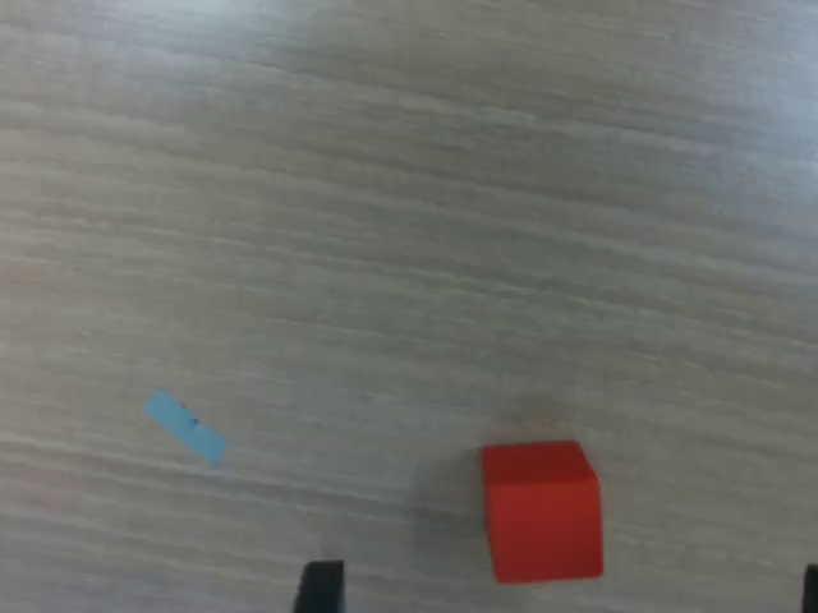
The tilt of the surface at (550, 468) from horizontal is 89 deg.
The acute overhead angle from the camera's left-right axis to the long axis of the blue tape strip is 43 deg.
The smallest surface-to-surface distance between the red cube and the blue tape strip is 2.6 inches.
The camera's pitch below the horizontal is 79 deg.
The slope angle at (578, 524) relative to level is 2 deg.
